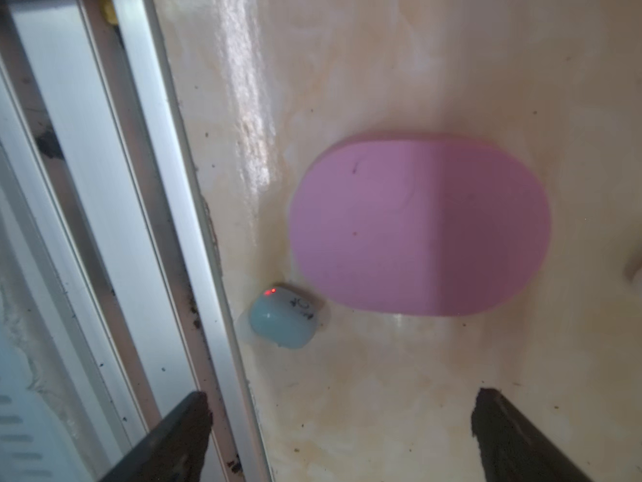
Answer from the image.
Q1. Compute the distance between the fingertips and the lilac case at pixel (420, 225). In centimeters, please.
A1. 5.8

